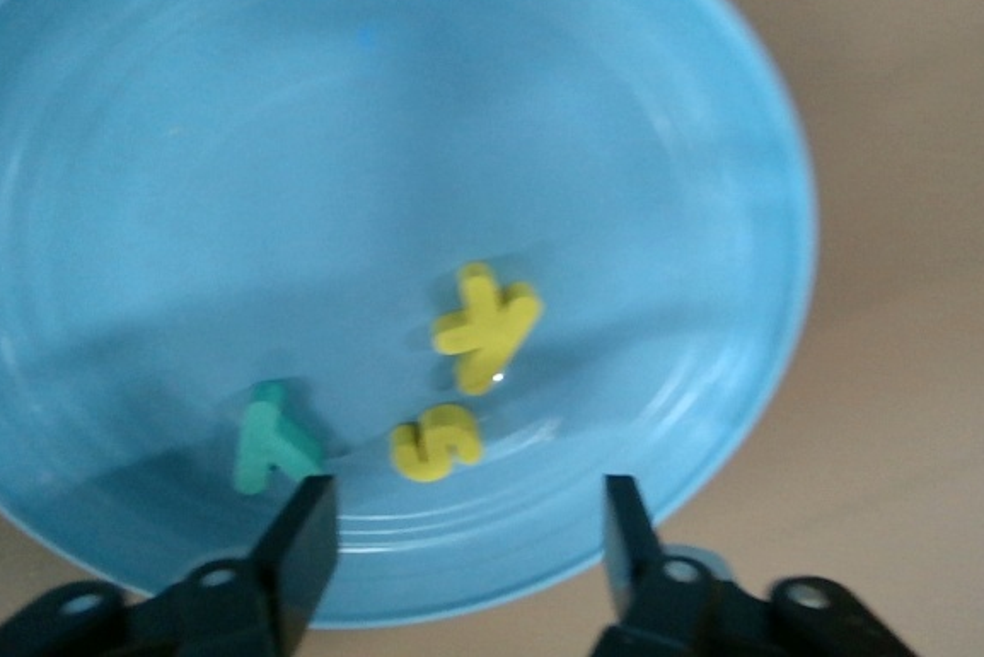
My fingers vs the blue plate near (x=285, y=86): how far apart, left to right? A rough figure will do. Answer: 4 cm left.
